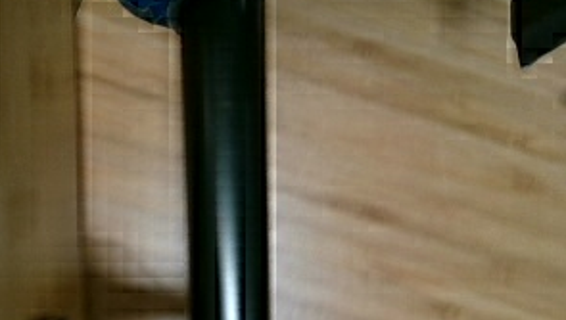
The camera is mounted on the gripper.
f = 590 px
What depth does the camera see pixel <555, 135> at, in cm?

24.2 centimetres.

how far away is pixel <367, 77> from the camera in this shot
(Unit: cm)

23.2 centimetres.

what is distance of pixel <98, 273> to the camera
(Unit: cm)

21.9 centimetres.

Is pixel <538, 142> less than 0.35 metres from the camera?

Yes.

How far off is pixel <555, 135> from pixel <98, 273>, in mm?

185 millimetres.

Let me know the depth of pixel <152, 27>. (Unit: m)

0.220 metres.

